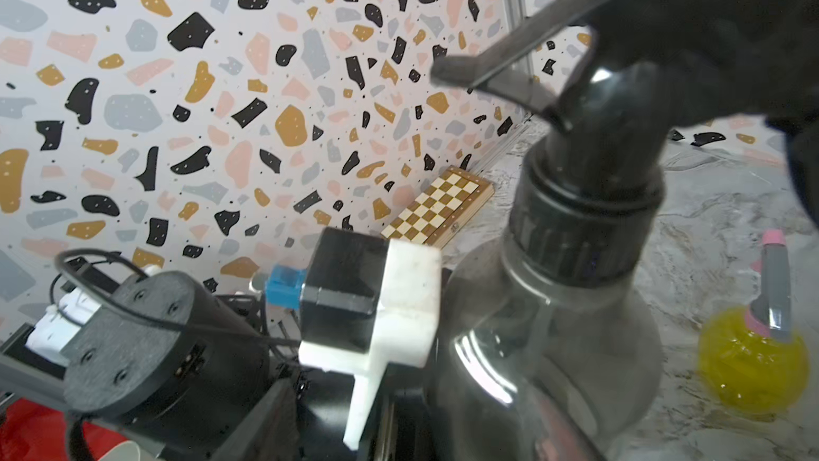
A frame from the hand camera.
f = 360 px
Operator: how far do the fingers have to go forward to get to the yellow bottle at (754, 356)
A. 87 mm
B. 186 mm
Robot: B
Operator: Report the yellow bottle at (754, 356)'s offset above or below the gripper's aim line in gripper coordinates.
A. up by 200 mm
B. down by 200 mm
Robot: B
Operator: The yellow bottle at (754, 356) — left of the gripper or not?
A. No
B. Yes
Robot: A
